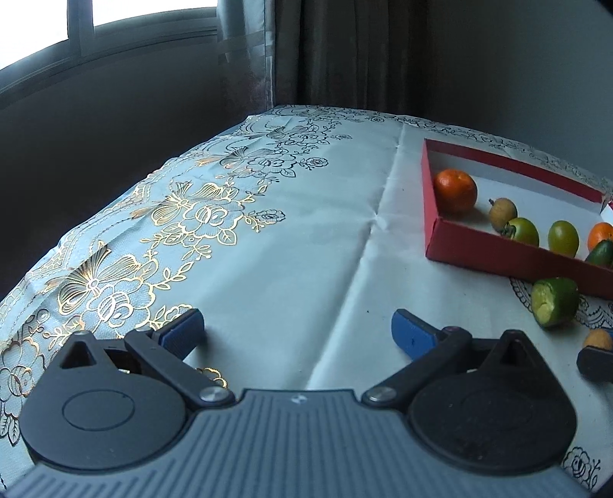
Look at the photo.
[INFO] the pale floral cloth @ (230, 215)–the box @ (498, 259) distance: 8.5 in
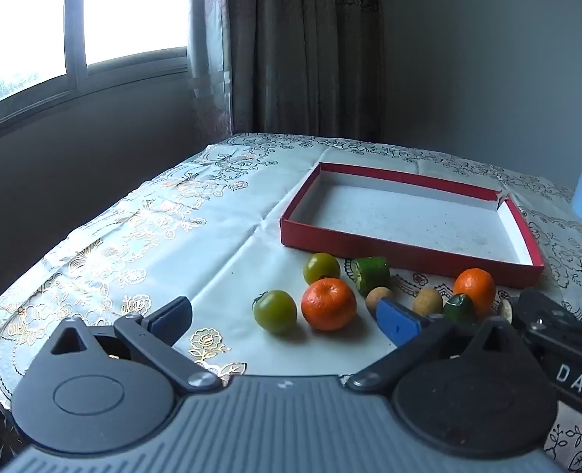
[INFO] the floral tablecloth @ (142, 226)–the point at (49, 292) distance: 6.5 in
